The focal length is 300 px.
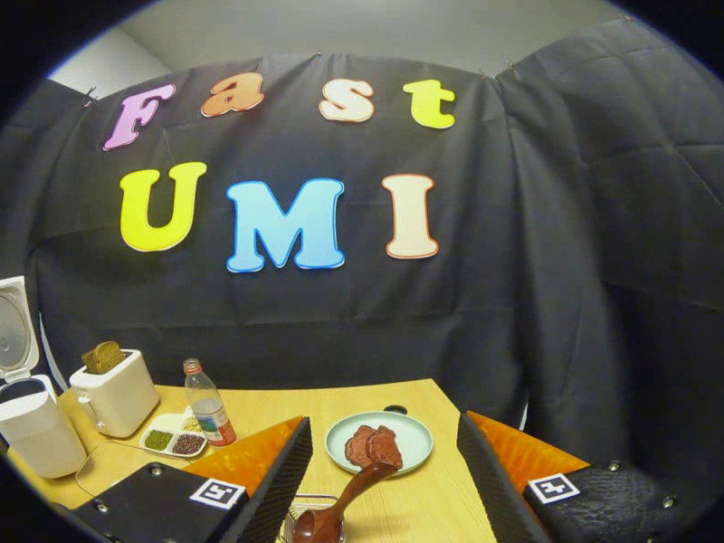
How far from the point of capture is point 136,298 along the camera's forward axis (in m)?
0.737

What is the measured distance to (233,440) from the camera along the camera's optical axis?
0.409m

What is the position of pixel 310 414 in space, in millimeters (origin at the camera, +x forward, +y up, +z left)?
(577, -359, 121)

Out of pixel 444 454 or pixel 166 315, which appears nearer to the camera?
pixel 444 454

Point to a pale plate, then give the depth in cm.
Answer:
(414, 444), 43.4 cm

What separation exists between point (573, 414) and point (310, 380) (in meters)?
0.776

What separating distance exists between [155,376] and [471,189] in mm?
1312

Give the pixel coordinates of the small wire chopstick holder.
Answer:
(314,541)

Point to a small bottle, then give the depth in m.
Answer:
[209, 405], 0.388 m

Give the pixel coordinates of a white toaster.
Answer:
(112, 392)

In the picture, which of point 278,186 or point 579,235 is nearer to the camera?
point 579,235

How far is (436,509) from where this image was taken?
26.9 cm

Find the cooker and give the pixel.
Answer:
(37, 430)

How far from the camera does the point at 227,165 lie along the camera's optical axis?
2.573 feet

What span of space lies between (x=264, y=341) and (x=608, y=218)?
102.8cm

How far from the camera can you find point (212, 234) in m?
0.783

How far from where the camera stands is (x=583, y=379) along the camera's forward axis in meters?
0.540

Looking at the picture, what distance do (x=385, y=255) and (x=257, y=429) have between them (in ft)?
2.064

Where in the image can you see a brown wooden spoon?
[343,505]

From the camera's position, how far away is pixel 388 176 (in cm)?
86.9

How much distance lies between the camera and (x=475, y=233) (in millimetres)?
884

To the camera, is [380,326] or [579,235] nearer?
[579,235]

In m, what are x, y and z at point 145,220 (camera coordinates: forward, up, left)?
(0.725, 0.203, 0.691)
